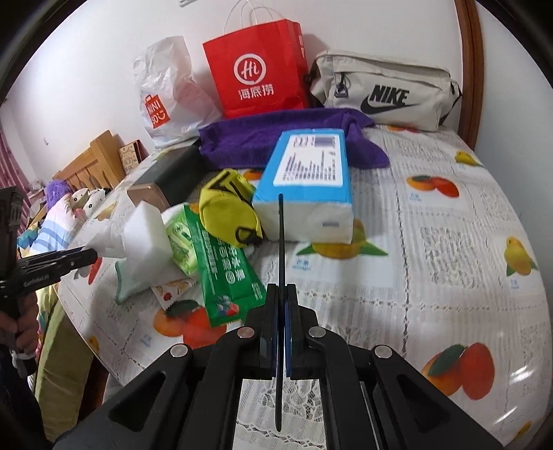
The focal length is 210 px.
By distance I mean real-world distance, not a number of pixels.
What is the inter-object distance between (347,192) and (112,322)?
0.957ft

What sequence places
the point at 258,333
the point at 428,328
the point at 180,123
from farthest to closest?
the point at 180,123 > the point at 428,328 > the point at 258,333

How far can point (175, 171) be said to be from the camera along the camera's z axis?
284mm

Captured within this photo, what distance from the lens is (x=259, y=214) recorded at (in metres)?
0.197

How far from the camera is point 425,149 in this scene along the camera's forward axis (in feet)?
1.038

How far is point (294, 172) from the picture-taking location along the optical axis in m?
0.202

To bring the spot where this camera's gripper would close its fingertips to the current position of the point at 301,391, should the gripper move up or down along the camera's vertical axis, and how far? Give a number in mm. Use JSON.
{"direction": "down", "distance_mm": 77}

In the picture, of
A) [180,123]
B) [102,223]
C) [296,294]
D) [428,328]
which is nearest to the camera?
[296,294]

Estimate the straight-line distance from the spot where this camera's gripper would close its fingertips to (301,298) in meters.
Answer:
0.051

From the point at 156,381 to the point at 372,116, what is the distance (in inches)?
20.92

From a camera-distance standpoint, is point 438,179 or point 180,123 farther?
point 180,123

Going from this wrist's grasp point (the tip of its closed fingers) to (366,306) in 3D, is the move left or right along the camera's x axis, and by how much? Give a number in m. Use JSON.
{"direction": "right", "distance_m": 0.069}

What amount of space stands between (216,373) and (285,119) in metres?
0.507

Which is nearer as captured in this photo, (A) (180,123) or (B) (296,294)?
(B) (296,294)

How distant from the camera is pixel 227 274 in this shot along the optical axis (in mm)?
180

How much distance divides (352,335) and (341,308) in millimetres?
25

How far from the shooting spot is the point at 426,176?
257 millimetres

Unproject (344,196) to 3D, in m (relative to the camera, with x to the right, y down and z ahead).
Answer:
(0.053, -0.033, 0.171)

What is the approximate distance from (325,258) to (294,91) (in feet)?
1.412

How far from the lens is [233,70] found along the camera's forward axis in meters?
0.409

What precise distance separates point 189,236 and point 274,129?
351 millimetres

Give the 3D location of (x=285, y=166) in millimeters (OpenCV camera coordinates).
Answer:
(5, -71, 212)

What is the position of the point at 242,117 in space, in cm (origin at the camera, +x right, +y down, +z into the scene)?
(-9.7, -29.6, 46.8)

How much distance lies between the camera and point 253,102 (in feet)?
1.547

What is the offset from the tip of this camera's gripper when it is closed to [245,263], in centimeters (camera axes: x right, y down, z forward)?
(-3.3, -1.1, 6.0)

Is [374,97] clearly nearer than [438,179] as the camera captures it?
No

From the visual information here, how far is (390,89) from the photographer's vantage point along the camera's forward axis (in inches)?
13.31
